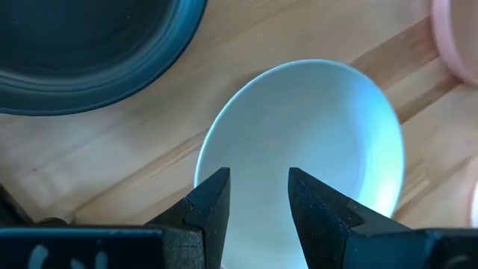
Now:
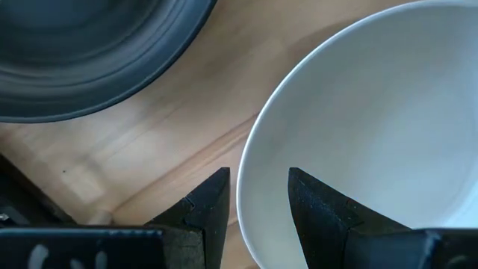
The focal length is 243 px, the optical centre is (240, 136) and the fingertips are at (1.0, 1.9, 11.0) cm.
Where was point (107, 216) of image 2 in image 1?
[69, 215]
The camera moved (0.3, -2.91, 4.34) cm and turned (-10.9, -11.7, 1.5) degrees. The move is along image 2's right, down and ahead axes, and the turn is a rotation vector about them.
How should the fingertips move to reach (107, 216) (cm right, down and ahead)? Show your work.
In image 1: (69, 215)
Lens distortion: small
Without the rotation = (69, 215) rotated by (10.9, 11.7, -1.5) degrees = (141, 164)
Parallax in y = 164 - 216 = -52 px
Pixels from centre = 164 - 136 = 28 px
Depth = (focal length * move down - pixels from centre * move ahead) / parallax = (243 * (-2.91) - 28 * 4.34) / (-52) = (-707.13 - 121.52) / (-52) = -828.65 / (-52) = 15.9 cm
Right of the camera = (x - centre x) * depth / focal length = (107 - 240) * 15.9 / 243 = -8.7 cm
Down from the camera = (y - centre y) * depth / focal length = (216 - 136) * 15.9 / 243 = 5.2 cm
From the fingertips = (right, down, depth) - fingertips = (-8.7, 5.2, 15.9) - (1.0, 1.9, 11.0) = (-9.7, 3.3, 4.9) cm
Between the fingers? no
